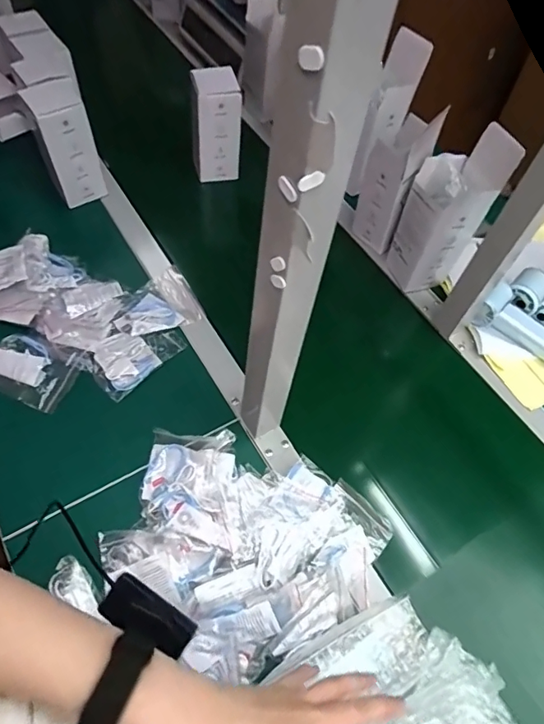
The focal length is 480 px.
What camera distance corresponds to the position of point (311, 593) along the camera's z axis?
18.92 inches

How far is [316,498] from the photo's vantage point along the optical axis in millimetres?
565

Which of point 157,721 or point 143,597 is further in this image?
point 143,597

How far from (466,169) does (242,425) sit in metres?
0.461

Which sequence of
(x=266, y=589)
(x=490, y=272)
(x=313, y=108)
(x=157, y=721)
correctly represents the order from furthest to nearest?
1. (x=490, y=272)
2. (x=266, y=589)
3. (x=157, y=721)
4. (x=313, y=108)

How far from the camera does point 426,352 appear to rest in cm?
92.2

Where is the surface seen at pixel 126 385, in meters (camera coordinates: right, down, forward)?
(-0.195, 0.031, 0.638)

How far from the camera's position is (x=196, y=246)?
102.3cm

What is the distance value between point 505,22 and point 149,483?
207.9 cm

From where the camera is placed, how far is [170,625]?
336mm

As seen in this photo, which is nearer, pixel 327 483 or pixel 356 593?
pixel 356 593

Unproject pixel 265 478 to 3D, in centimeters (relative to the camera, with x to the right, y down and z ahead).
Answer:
(-0.8, 13.8, 56.4)

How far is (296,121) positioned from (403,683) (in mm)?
473

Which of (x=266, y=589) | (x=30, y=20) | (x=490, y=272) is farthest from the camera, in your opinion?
(x=30, y=20)

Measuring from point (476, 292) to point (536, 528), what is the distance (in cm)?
36.2

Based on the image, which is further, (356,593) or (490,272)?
(490,272)

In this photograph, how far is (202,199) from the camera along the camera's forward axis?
90.0 cm

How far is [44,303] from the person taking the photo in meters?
0.669

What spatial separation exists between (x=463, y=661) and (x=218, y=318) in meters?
0.862

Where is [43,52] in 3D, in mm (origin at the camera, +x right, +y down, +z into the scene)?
(-371, -505, 778)

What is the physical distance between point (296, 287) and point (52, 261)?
49.8cm

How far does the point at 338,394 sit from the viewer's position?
1019 millimetres

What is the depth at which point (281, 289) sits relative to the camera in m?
0.368
